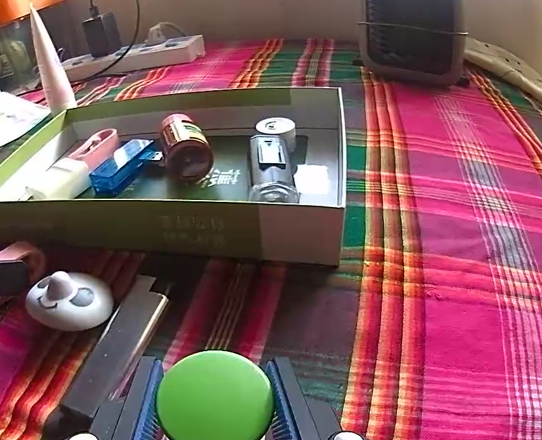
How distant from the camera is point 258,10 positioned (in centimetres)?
58.8

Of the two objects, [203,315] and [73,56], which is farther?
[73,56]

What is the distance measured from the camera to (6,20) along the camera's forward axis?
523 mm

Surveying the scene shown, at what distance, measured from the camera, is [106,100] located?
41.4 centimetres

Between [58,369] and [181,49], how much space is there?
18.28 inches

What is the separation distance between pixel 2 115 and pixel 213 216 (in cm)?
38.5

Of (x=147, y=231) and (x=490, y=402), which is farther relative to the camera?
(x=147, y=231)

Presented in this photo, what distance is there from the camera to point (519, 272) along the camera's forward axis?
0.575 feet

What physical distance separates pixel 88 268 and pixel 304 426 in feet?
0.532

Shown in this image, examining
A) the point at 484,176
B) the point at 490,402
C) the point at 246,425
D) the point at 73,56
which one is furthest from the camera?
the point at 73,56

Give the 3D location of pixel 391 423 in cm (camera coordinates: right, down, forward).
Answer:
(4.6, 7.1, 12.3)

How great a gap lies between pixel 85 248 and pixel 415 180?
21.0 centimetres

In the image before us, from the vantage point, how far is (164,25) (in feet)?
1.817

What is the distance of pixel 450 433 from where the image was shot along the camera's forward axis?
0.385 ft

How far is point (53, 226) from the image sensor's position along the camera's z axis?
201mm

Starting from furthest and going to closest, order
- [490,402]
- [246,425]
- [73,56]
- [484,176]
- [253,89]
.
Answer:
1. [73,56]
2. [253,89]
3. [484,176]
4. [490,402]
5. [246,425]

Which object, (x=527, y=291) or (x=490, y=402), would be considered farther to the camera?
(x=527, y=291)

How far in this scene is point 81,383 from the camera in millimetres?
131

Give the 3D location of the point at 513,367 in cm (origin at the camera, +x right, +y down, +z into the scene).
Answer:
(10.7, 5.8, 13.5)

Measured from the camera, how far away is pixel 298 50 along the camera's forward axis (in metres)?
0.512

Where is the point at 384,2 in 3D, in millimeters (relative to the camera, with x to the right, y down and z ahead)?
(125, -228, 353)

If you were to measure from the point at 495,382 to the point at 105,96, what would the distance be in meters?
0.471

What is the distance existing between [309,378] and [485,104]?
1.158 feet
